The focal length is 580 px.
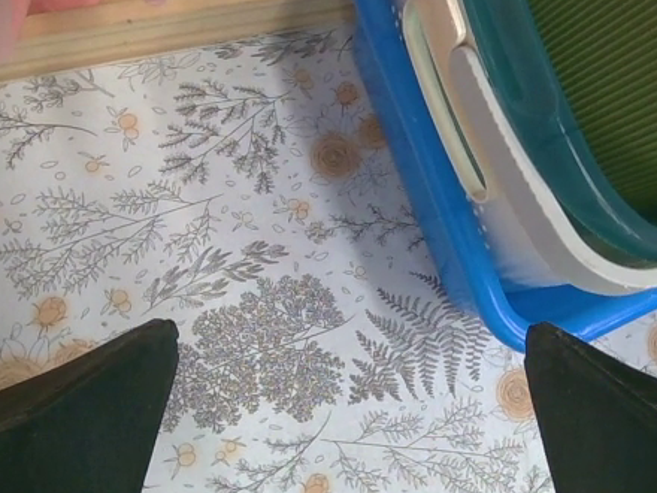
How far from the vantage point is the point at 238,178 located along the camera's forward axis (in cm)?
44.9

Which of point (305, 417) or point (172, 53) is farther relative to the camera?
point (172, 53)

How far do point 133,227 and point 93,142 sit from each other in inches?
2.78

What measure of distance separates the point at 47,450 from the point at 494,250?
10.60 inches

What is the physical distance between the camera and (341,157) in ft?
1.531

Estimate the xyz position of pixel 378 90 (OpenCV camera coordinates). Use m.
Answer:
(0.038, -0.118, 0.441)

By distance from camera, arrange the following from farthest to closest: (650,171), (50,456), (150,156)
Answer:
(150,156) > (650,171) > (50,456)

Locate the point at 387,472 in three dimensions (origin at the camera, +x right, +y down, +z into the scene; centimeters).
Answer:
(4.4, 16.6, 42.2)

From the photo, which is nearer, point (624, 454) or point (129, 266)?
point (624, 454)

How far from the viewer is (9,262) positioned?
0.410 meters

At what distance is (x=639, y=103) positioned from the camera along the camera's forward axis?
1.069ft

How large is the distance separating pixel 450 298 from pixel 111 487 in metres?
0.358

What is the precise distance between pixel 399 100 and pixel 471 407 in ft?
0.797

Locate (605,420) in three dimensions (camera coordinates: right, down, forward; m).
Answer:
(0.049, 0.031, 0.099)

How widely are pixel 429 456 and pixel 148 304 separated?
0.769ft

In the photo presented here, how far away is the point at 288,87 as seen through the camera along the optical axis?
1.547 ft

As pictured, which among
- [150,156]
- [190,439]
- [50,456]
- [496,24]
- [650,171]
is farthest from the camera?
[150,156]

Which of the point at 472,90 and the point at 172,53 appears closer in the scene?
the point at 472,90

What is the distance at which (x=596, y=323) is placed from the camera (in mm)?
334

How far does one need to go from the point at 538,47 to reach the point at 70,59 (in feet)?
1.096

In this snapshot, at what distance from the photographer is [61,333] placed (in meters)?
0.406

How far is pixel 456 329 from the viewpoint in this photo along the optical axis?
453 mm

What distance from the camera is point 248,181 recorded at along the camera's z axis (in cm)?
45.0
